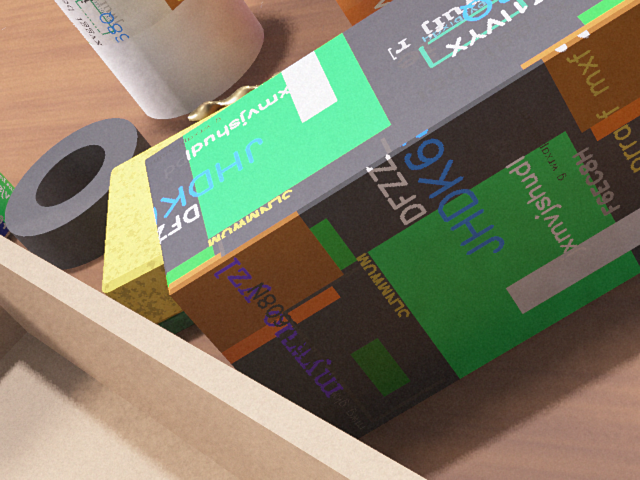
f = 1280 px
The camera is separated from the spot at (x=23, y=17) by 27 in.
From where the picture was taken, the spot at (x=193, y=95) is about 20 in away.
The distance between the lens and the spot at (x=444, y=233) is 12 in.
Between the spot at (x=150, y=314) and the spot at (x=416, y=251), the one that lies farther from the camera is the spot at (x=150, y=314).
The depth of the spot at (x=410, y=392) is 13 in.
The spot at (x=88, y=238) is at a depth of 18 in.
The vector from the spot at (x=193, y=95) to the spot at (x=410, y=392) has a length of 8 in.
